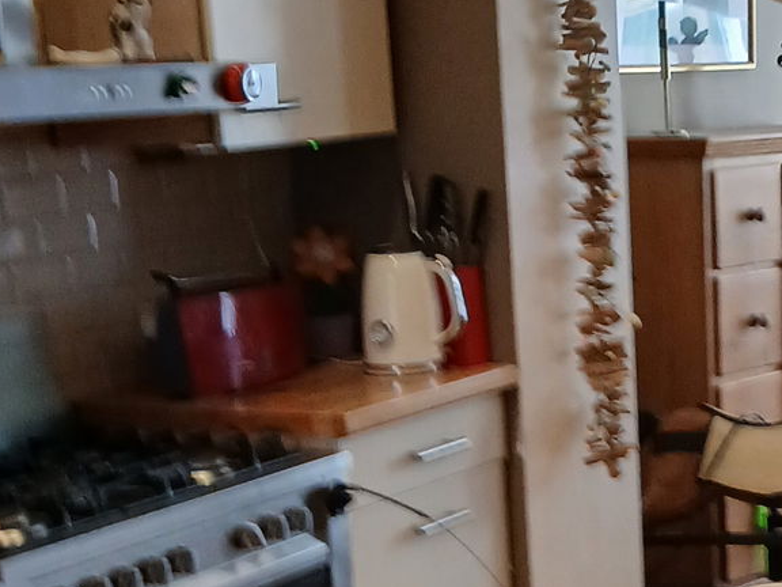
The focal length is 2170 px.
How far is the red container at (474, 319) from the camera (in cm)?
453.5
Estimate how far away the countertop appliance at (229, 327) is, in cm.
444.4
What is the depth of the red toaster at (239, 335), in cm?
444.4
